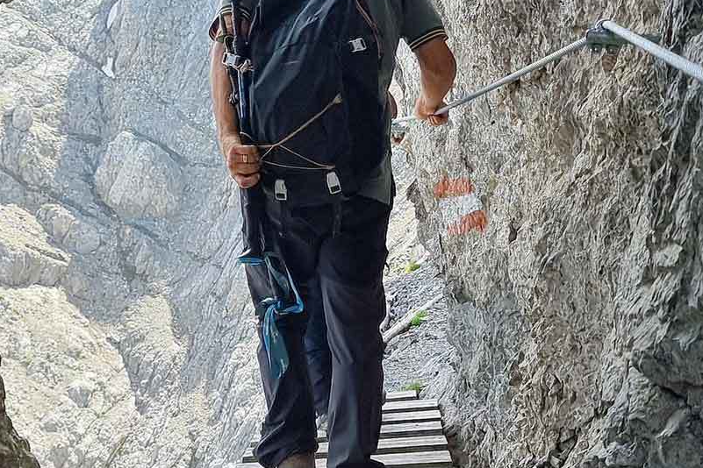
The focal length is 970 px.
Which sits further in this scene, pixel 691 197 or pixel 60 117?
pixel 60 117

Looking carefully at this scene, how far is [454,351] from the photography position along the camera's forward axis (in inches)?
237

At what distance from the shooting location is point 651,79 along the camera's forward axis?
2323 millimetres

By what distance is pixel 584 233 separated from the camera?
9.60ft

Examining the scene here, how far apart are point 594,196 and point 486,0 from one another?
4.46 feet

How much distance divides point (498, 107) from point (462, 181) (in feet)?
3.86

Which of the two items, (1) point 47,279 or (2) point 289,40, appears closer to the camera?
(2) point 289,40

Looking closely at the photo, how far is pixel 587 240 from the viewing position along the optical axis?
2889 millimetres

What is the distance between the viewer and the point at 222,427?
29.6 meters

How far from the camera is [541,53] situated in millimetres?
3356

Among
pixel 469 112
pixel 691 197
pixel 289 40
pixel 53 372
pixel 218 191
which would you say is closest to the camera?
pixel 691 197

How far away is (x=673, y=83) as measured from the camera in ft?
5.89

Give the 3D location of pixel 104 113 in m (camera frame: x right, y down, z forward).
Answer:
(-12.48, -6.13, 49.73)

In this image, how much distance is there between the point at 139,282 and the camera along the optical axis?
4643cm

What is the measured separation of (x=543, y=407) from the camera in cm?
319

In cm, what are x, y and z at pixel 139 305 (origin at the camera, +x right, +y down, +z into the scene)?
(-981, 330, 4560)

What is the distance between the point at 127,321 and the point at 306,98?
43265mm

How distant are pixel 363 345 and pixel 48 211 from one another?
45016 millimetres

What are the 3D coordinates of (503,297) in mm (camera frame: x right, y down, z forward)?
(659, 275, 4199)

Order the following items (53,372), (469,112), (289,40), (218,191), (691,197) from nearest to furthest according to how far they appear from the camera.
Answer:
(691,197) → (289,40) → (469,112) → (53,372) → (218,191)

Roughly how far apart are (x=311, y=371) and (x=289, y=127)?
1601mm

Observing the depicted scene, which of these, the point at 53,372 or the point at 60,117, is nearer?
the point at 53,372

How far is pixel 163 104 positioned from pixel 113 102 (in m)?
2.53
